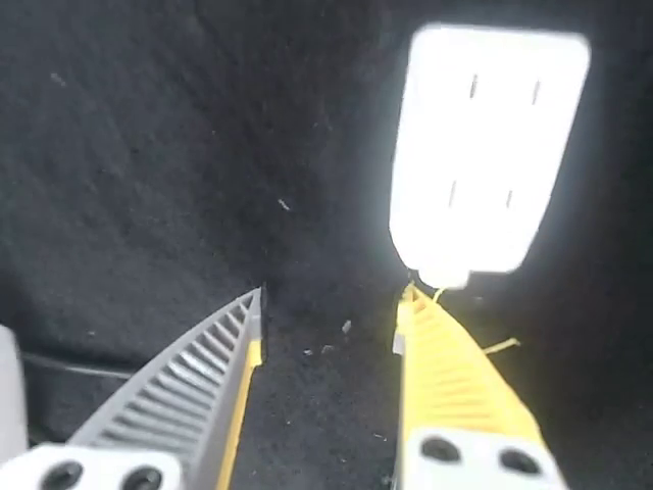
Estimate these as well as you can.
1. Please give distance of the spot at pixel (328,424) from the white outlet block at pixel (490,153).
95 mm.
2. Straight-line distance, the spot at pixel (476,99) to the spot at pixel (16,255)?
126 mm.
3. distance from camera to the white outlet block at pixel (490,153)?
115 mm.
4. Now determine: the spot at pixel (294,420) or the spot at pixel (569,260), which is farther from the camera?
The spot at pixel (294,420).
5. At what distance from the camera does the spot at pixel (46,102) appear?
113 mm.
6. Is the camera closer to the spot at pixel (328,424) than to the spot at pixel (476,99)? Reply YES or NO.
NO.
7. So how far is the spot at pixel (57,365) from the spot at pixel (294,420)?
74 mm.
